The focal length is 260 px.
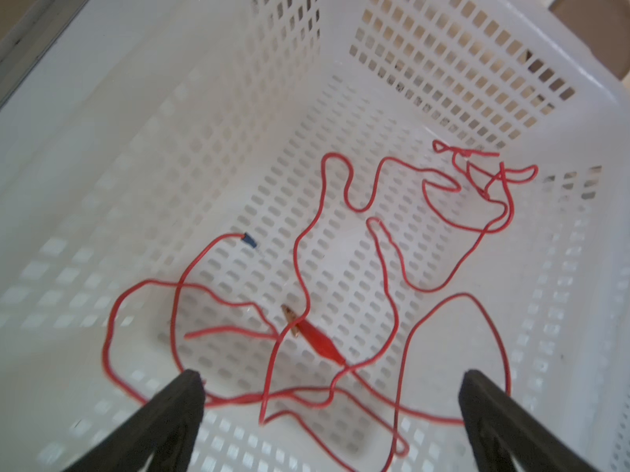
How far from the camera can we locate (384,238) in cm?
22.7

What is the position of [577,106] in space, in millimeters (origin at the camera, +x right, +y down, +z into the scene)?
(191, -88, 178)

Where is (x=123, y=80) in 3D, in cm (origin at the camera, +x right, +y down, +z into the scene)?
(-7.7, -5.9, 11.2)

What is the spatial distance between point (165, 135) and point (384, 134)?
18.0 cm

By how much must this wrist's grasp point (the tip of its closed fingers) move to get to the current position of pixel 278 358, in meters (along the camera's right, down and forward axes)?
(-0.032, 0.036, 0.107)

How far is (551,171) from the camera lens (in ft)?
0.63

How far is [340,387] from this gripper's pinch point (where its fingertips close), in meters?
0.13

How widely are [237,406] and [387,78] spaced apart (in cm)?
28.0

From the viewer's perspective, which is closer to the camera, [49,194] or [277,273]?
[49,194]

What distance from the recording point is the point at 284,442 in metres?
0.19

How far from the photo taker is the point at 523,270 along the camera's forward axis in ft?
0.56

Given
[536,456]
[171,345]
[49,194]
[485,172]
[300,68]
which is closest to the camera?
[536,456]

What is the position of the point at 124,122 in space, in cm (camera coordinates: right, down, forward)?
(-8.0, -4.5, 11.7)

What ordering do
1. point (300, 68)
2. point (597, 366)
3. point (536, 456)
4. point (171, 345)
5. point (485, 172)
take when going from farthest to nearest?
point (485, 172) → point (300, 68) → point (171, 345) → point (597, 366) → point (536, 456)

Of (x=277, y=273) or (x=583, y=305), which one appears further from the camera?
(x=277, y=273)

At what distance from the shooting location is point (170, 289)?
0.19 m

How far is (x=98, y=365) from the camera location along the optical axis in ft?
0.51

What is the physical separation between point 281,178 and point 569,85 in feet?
0.72

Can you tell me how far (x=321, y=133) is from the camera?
23.2 cm

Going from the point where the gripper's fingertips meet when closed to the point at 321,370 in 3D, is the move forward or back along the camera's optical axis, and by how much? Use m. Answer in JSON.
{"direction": "forward", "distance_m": 0.110}

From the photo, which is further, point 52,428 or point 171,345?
point 171,345

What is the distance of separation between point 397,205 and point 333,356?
13.1 cm

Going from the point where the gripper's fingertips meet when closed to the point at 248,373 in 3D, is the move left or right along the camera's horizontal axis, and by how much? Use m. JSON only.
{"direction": "left", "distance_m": 0.054}

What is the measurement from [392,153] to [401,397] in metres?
0.20

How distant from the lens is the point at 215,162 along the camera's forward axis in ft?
0.60

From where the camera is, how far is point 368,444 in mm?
202

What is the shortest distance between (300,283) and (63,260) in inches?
5.30
